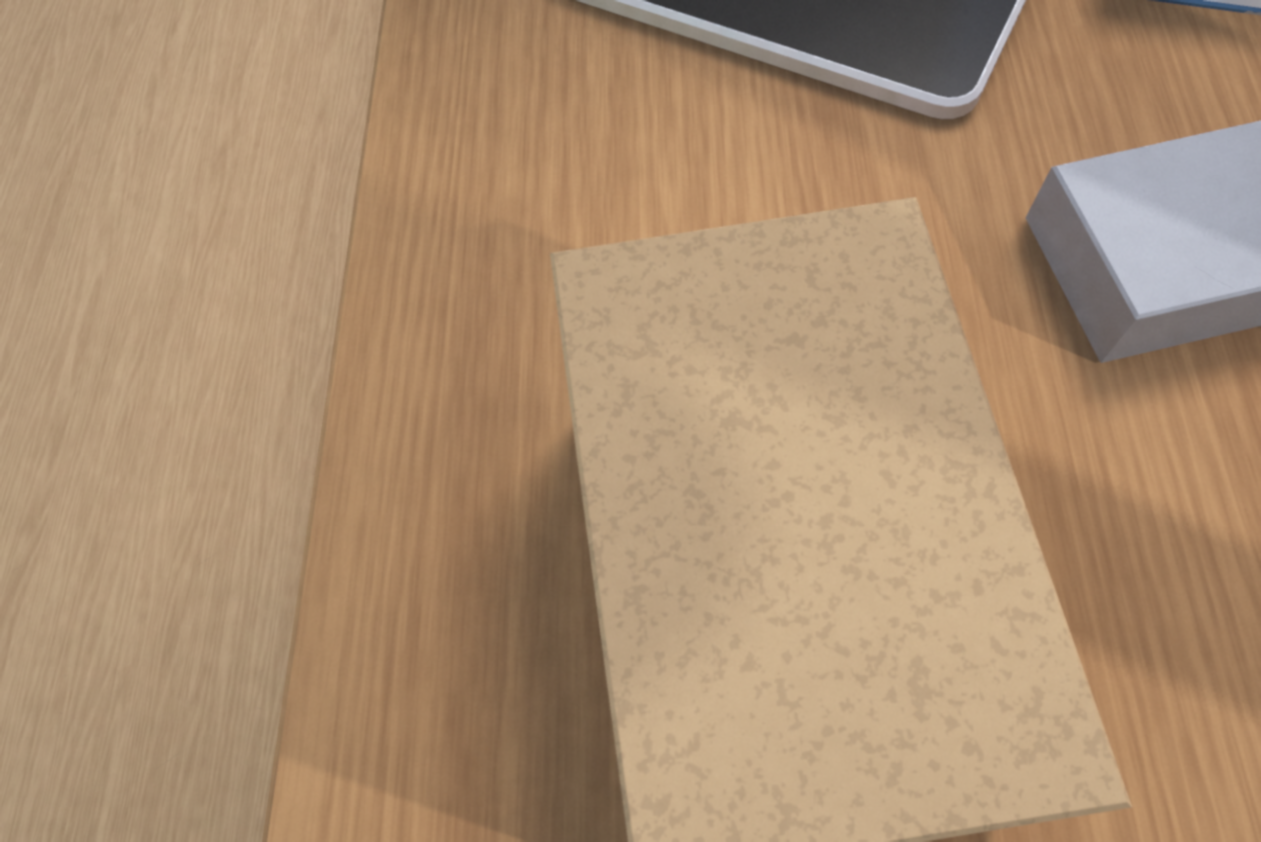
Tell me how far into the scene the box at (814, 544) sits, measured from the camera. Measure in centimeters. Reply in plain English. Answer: I'd estimate 15.2 cm.
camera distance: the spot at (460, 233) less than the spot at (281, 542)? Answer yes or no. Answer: yes
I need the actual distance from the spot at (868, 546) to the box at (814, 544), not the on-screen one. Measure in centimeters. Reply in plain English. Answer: approx 0.9 cm
